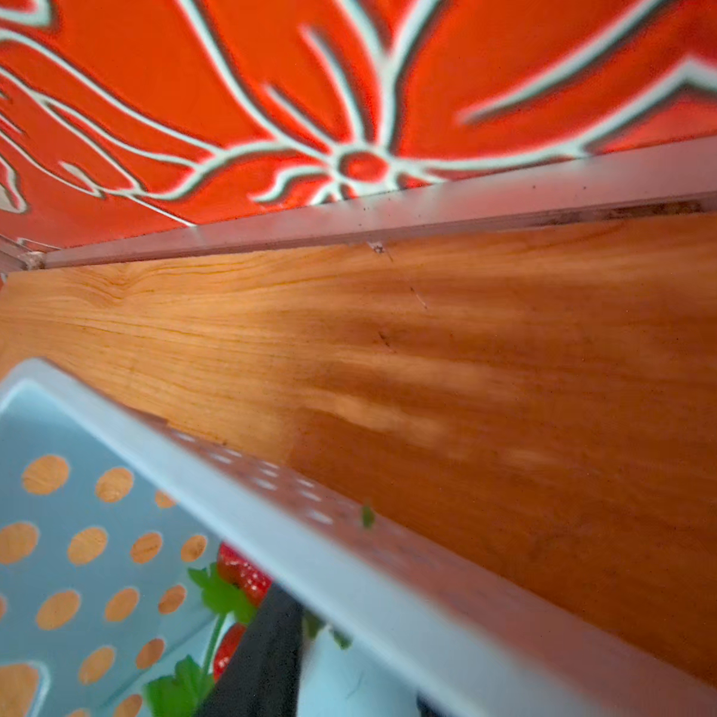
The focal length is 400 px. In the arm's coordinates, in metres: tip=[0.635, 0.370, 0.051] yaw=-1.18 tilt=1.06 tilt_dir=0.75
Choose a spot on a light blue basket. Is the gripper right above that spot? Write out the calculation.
Light blue basket: at (453, 636)
Where the gripper would land: (410, 581)
Offset right in the image ≈ 0.038 m
Offset up in the image ≈ -0.006 m
Image right, in the arm's axes = (cos(yaw), sin(yaw)) = (cos(-1.18), sin(-1.18)) = (0.381, -0.925)
Image up, in the arm's axes = (-sin(yaw), cos(yaw)) = (0.925, 0.381)
Move = offset right × image right + offset up × image up = 0.038 × (0.381, -0.925) + (-0.006) × (0.925, 0.381) = (0.009, -0.037) m
Goal = tip + move = (0.635, 0.370) + (0.009, -0.037) = (0.644, 0.333) m
Distance to move = √(0.009² + (-0.037)²) = 0.038 m
Lined up (within 0.02 m)? 0.038 ≥ 0.02, so no
